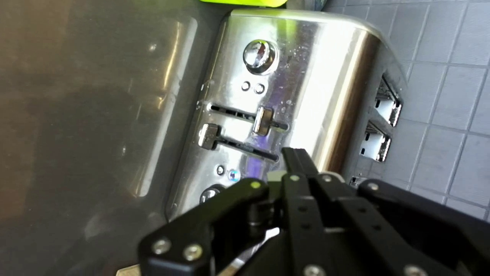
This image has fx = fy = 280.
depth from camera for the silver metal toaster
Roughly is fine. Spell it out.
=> Twenty-eight centimetres.
